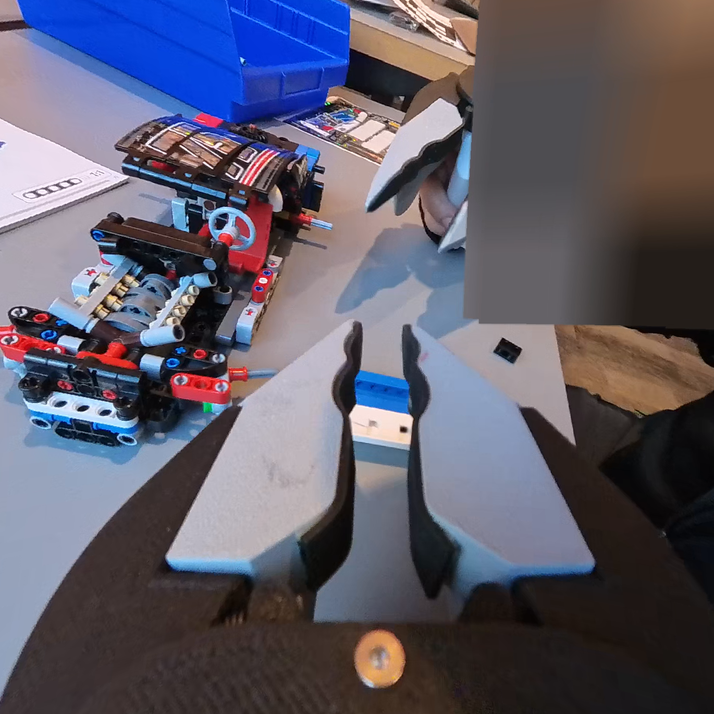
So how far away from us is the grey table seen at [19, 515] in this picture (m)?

about 0.156 meters

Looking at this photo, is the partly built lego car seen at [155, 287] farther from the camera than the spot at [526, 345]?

no

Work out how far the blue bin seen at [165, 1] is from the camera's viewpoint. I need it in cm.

about 38.0 centimeters

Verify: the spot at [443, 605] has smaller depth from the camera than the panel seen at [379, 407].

yes

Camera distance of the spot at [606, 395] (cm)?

about 135.5 centimeters

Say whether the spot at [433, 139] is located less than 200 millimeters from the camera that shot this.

no

